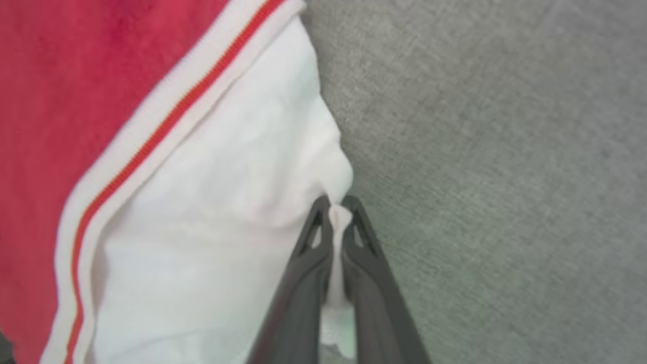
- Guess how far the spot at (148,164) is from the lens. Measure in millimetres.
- Estimated at 104 millimetres.
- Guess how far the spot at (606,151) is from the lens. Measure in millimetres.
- Estimated at 109 millimetres.
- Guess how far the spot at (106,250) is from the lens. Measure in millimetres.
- Estimated at 112 millimetres.
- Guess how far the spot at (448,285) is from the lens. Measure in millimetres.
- Estimated at 119 millimetres.
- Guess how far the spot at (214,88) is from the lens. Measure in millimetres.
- Estimated at 101 millimetres.
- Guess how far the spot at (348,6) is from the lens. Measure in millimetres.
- Estimated at 108 millimetres.
